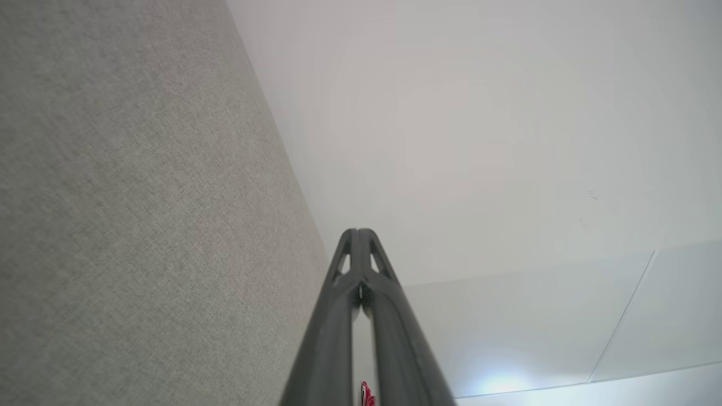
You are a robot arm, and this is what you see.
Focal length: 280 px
Operator: Could you estimate how far the surface at (142, 207) is from the camera?
Robot: roughly 167 millimetres
Operator: Let me know whether the surface at (85, 265) is farther from the camera than 290 millimetres. (Y/N)
Robot: N
Operator: how far is the surface at (244, 323) from the surface at (120, 119) in real life
Robot: roughly 184 millimetres
Operator: Distance from camera to the surface at (206, 317) minus distance to the surface at (113, 175): what is it?
Robot: roughly 48 millimetres
Operator: Tell me how far into the scene the surface at (182, 105) sits, measured from the camera.
Robot: roughly 217 millimetres
Operator: Give the depth of the surface at (244, 323) relative to the camera.
Robot: roughly 242 millimetres
